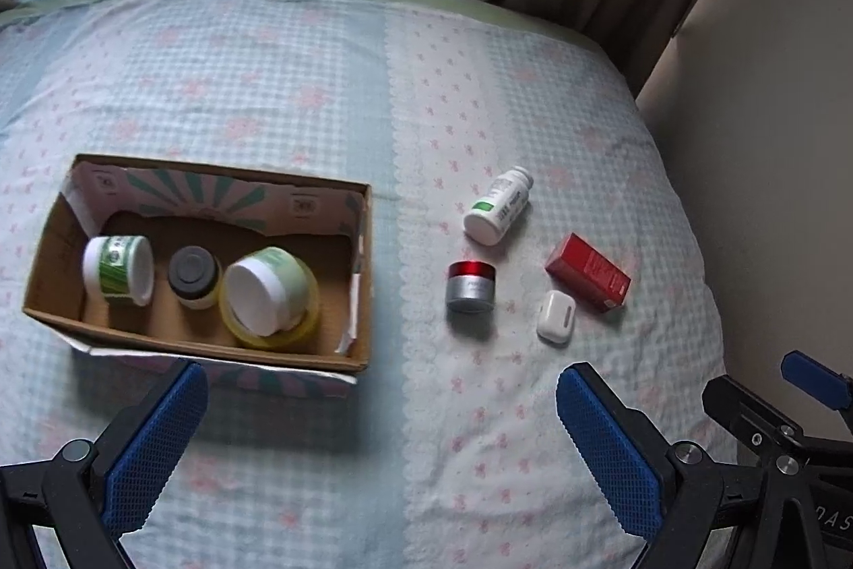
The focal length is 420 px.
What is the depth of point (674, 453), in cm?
6.3
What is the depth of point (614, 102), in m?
0.649
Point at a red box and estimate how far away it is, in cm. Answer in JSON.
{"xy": [573, 263], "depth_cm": 43.7}
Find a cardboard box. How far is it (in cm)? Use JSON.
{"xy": [232, 212], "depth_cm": 39.9}
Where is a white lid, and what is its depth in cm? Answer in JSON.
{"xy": [255, 294], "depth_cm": 32.7}
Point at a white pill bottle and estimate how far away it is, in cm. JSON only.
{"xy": [498, 209], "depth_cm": 44.4}
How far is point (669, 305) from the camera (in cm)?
46.9
